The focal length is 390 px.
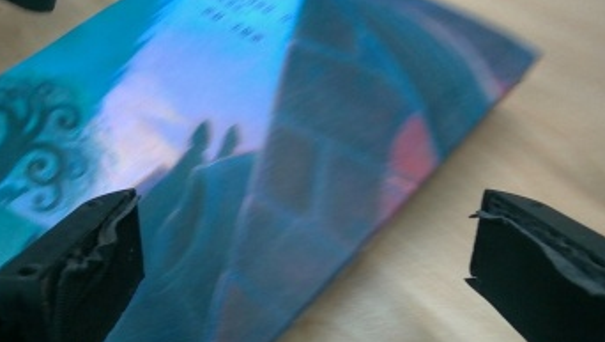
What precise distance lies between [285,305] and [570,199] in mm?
119

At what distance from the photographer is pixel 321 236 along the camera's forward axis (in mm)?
136

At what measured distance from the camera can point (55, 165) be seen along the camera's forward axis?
0.147 meters

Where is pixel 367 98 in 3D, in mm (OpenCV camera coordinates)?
(26, -30, 161)

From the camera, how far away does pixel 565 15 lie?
216mm

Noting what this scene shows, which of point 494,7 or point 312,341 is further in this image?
point 494,7

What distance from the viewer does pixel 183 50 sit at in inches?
6.76

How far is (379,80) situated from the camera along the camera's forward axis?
16.5 centimetres

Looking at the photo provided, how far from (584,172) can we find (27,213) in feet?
0.718

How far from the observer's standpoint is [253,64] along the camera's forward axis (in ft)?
0.546

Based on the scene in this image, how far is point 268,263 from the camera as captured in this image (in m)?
0.130

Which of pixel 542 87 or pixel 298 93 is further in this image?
pixel 542 87

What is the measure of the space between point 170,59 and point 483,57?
0.452 feet

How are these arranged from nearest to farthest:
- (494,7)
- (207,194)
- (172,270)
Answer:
(172,270), (207,194), (494,7)

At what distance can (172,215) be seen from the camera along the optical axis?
134 millimetres

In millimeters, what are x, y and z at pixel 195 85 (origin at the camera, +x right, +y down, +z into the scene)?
(-46, -36, 162)

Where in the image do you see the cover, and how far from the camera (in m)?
(253, 146), 0.148 m
